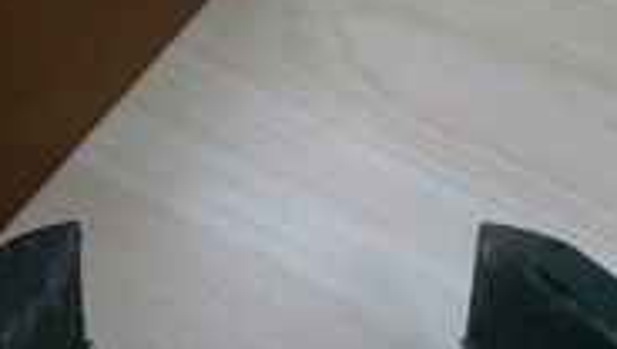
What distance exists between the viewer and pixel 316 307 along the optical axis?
0.142 metres

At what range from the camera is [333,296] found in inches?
5.65

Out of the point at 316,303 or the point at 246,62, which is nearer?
the point at 316,303

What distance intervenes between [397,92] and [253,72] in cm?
3.4

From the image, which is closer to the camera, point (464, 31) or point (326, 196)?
point (326, 196)

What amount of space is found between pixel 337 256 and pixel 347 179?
0.019 metres

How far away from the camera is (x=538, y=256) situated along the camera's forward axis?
0.296 ft

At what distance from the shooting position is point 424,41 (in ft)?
0.609

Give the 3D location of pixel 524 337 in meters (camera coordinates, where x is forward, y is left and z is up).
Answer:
(0.089, -0.025, -0.019)

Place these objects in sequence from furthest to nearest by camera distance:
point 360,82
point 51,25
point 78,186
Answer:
point 360,82 → point 78,186 → point 51,25

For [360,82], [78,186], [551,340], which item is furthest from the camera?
[360,82]

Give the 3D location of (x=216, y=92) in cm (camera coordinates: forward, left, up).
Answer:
(17.2, 2.2, 1.9)

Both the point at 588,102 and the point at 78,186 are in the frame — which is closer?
the point at 78,186

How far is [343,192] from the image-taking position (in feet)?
0.519

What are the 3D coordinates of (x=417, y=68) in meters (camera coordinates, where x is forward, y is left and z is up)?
(0.180, -0.025, 0.025)

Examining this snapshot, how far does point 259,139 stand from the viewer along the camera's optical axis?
165 mm

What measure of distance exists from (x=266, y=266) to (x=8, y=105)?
2.32 inches

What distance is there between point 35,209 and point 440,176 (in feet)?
0.287

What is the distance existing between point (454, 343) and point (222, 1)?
10.4 centimetres

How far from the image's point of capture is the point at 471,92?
17.7cm

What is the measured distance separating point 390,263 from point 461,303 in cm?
1.5

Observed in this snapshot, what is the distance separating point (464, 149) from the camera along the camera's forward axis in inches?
6.57

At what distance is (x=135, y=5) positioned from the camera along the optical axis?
158mm
